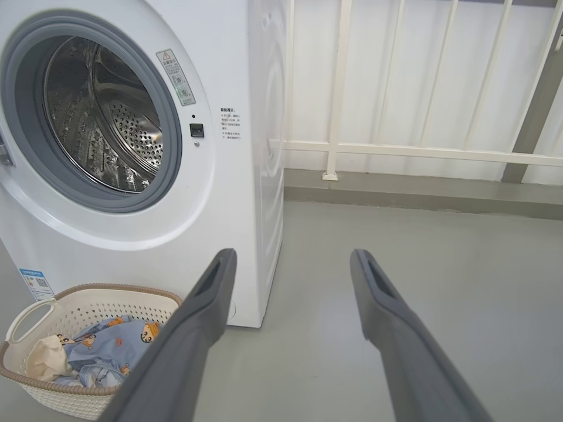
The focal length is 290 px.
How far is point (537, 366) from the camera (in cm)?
58.8
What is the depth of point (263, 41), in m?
0.464
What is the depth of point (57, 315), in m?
0.570
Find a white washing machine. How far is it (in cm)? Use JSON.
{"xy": [116, 94], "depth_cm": 77.0}
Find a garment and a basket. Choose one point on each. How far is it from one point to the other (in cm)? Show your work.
Garment: pixel (48, 365), depth ≈ 50.0 cm
Basket: pixel (90, 303), depth ≈ 61.7 cm
Difference in the image plane ≈ 7.5 cm
Depth difference = 61.7 - 50.0 = 11.7 cm
Straight-line distance = √(difference in the image plane² + depth difference²) = √(7.5² + 11.7²) = 13.9 cm
